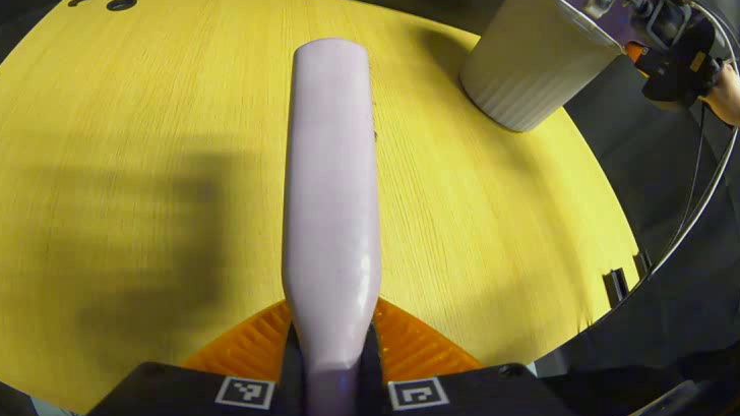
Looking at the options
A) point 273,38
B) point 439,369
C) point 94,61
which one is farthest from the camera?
point 273,38

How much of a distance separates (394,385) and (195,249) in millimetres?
219

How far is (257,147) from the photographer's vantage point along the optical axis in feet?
1.002

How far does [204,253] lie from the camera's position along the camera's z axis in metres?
0.242

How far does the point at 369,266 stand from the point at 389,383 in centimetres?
4.7

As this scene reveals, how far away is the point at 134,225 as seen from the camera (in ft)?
0.732

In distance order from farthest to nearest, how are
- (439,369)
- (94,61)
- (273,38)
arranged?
(273,38) > (94,61) > (439,369)

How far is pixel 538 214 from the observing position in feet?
1.435

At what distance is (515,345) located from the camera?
1.047 ft

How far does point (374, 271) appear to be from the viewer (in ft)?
0.373

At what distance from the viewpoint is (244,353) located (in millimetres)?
98

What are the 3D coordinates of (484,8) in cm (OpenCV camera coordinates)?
(28.0, -49.2, 57.5)

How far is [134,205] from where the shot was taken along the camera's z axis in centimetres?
22.9

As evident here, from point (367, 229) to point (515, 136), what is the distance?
493mm

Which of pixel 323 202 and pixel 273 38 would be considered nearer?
pixel 323 202

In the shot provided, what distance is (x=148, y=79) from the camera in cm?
28.1

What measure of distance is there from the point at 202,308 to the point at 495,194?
0.371 m

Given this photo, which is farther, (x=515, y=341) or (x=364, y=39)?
(x=364, y=39)

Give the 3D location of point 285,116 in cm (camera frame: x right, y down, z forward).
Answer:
(-9.4, -11.4, 33.7)

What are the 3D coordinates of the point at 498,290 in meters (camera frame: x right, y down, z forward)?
(0.148, 0.112, 0.346)

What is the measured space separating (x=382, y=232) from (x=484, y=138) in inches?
10.25

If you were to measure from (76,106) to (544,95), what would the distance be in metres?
0.624
